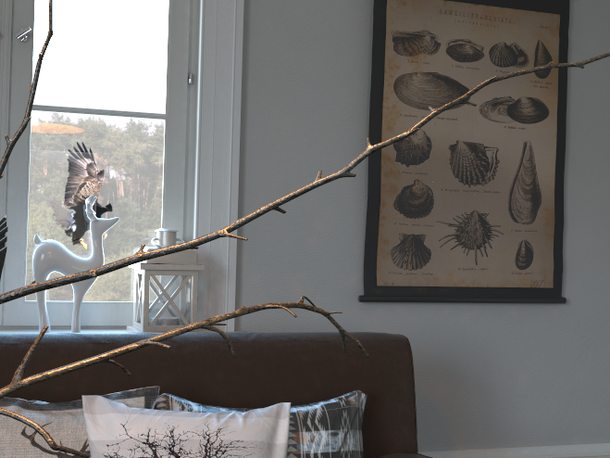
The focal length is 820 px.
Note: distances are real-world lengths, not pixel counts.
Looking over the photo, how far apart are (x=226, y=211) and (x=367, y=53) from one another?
0.73 metres

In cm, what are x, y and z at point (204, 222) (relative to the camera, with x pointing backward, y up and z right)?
(-263, 2, -32)

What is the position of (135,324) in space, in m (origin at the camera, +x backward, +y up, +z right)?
(-2.51, -0.29, -0.52)

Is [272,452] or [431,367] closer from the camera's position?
[272,452]

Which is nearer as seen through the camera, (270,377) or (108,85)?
(270,377)

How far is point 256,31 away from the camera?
8.83 feet

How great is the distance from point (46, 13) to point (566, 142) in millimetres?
1849

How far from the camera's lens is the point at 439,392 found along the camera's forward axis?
286 cm

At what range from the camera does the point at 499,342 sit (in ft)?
9.59

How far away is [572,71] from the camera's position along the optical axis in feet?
9.90

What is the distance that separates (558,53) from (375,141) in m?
0.78

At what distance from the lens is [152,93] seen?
264 centimetres

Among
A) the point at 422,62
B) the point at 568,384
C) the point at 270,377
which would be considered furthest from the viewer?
the point at 568,384

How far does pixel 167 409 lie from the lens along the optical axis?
188cm

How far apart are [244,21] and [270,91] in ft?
0.78

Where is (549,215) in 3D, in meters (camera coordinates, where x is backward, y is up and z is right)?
(-2.94, 0.05, 0.88)

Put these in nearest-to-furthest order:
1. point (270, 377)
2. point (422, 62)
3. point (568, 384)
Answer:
point (270, 377)
point (422, 62)
point (568, 384)

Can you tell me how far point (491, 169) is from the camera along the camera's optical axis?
2876 mm

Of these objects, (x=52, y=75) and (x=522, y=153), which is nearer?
(x=52, y=75)

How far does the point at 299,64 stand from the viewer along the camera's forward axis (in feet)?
8.96

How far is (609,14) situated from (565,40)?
252 mm

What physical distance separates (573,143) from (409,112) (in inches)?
26.6

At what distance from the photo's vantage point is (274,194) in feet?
8.87
